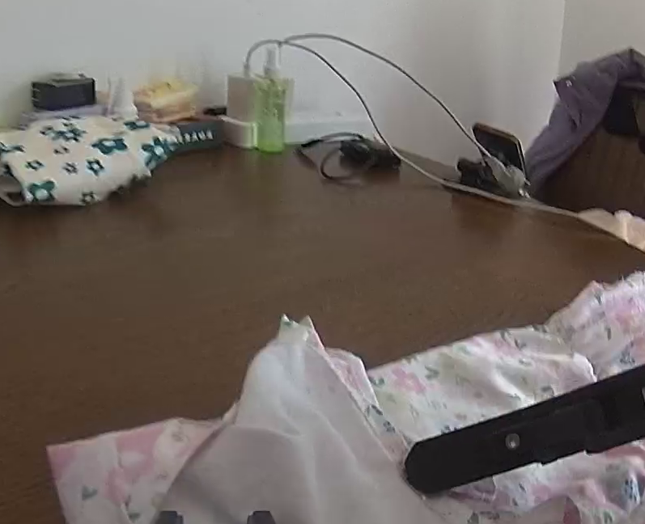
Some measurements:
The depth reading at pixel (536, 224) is 57.9 cm.
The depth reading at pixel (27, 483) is 20.1 cm.
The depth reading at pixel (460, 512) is 19.3 cm.
